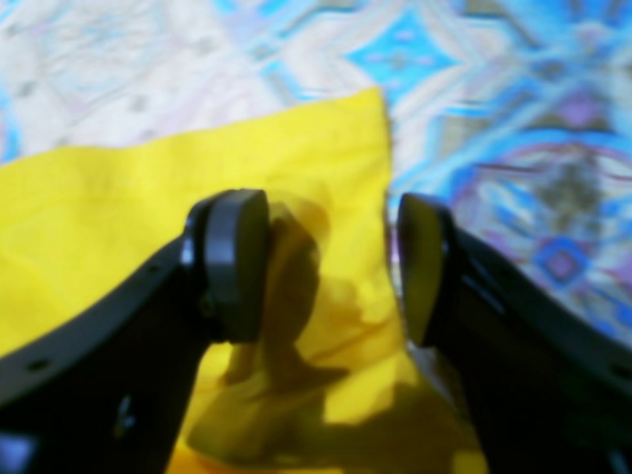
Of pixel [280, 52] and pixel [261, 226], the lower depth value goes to pixel [261, 226].
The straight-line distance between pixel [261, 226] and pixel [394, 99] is 3 inches.
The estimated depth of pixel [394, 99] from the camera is 5 inches.
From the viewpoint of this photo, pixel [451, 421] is 4 inches away.
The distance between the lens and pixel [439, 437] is 4 inches.
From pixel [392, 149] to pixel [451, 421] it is 3 inches.
